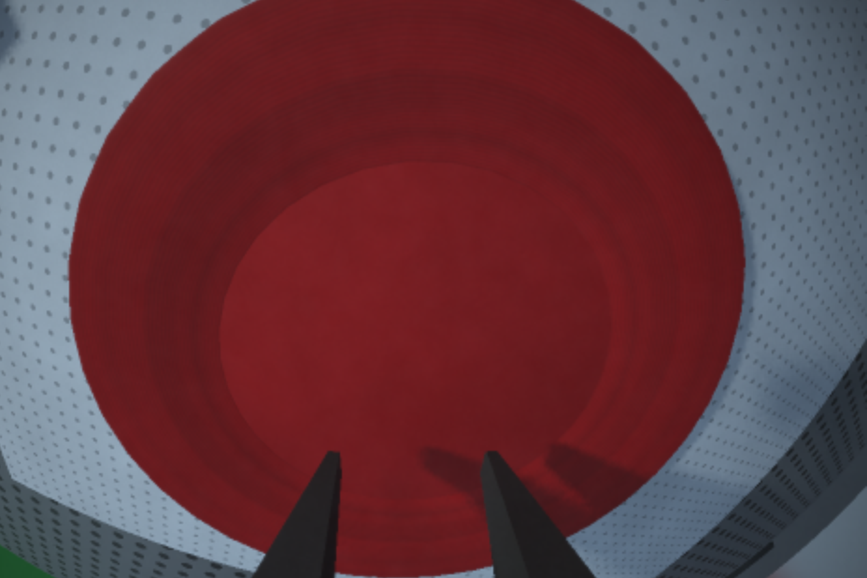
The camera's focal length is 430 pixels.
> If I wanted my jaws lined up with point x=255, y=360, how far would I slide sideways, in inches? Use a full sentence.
The TCP must translate sideways to align with point x=255, y=360, by 2.0 in to the left.
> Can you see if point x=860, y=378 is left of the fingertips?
No.
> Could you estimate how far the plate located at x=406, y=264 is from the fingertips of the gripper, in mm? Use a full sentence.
Distance from the claw tips to the plate located at x=406, y=264 is estimated at 62 mm.
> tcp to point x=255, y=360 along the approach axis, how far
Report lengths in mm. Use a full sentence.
The forward offset of point x=255, y=360 from the gripper's fingertips along the approach axis is 20 mm.
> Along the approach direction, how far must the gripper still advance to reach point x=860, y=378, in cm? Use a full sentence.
Only counting the approach direction, point x=860, y=378 is forward of the fingertip plane by 3.0 cm.
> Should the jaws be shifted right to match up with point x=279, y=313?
No.
